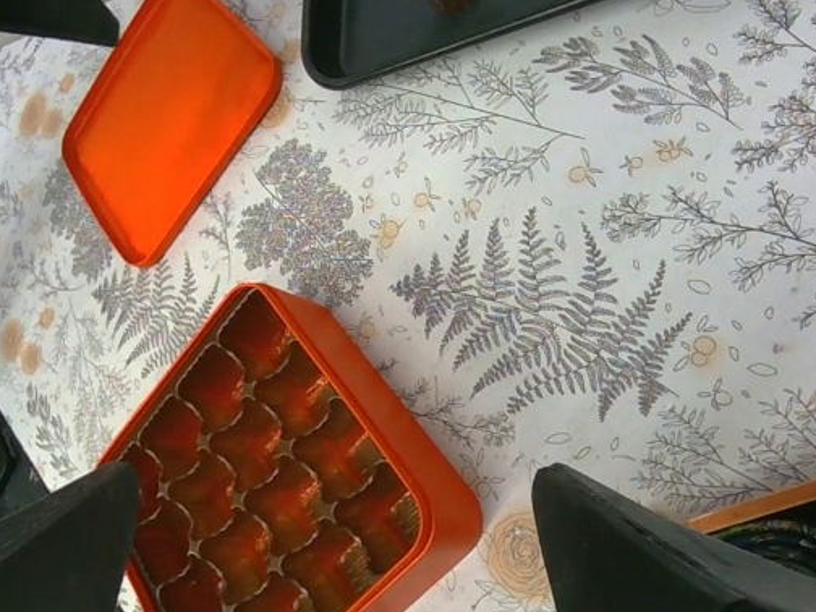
Toward which side edge of the image should the black tray at (373, 36) be moved to line up with the gripper? left
For reaching the orange compartment box at (314, 499), does the black tray at (373, 36) go up or down in the picture? down
Should the orange compartment box at (314, 499) be moved right in order to line up with the stationary gripper? yes
